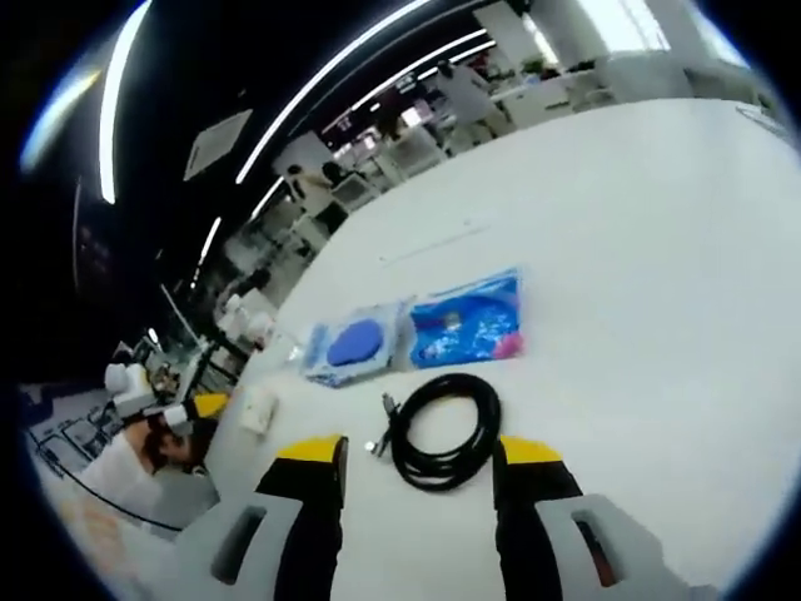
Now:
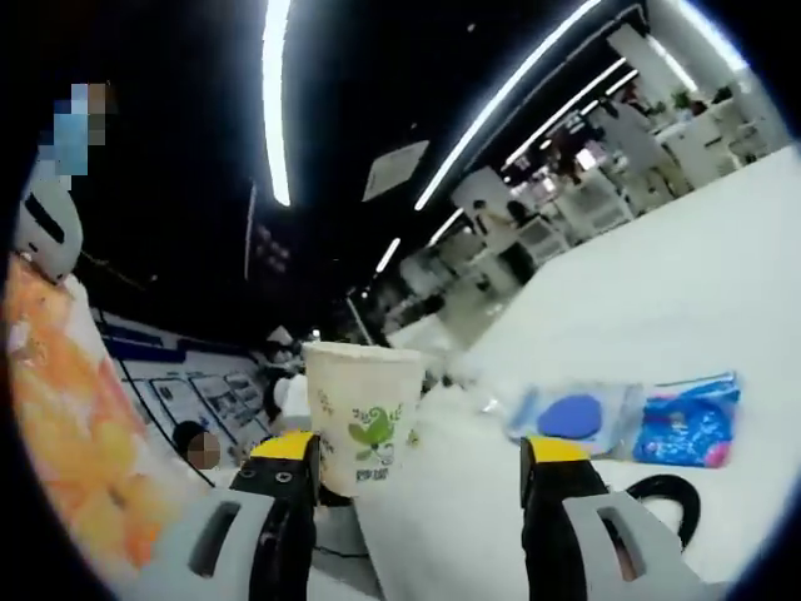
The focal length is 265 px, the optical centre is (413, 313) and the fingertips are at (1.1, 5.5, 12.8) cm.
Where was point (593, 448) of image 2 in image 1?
[375, 365]
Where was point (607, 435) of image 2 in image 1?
[386, 350]
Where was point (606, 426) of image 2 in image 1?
[385, 343]
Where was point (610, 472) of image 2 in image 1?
[395, 384]
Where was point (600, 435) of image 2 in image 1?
[380, 352]
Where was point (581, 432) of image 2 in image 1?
[364, 354]
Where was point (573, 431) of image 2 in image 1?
[358, 354]
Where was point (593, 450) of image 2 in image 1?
[376, 366]
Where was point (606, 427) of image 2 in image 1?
[385, 344]
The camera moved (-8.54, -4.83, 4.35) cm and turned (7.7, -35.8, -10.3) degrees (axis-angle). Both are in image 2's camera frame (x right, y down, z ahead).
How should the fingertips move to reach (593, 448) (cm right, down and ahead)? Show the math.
In image 1: (375, 365)
Lens distortion: too large to triangulate
Estimated depth: about 22.8 cm
Right of the camera: about 21.2 cm
Down from the camera: about 16.0 cm
Offset = (right, down, depth) - fingertips = (21.2, 16.0, 22.8) - (1.1, 5.5, 12.8) = (20.1, 10.5, 10.0) cm
Would closing now pinch that exact spot? no
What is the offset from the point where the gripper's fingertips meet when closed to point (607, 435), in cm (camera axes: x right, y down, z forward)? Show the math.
In image 1: (386, 350)
Lens distortion: too large to triangulate
Estimated depth: about 22.7 cm
Right of the camera: about 23.0 cm
Down from the camera: about 14.5 cm
Offset = (right, down, depth) - fingertips = (23.0, 14.5, 22.7) - (1.1, 5.5, 12.8) = (21.9, 9.0, 9.9) cm
Would closing now pinch that exact spot? no
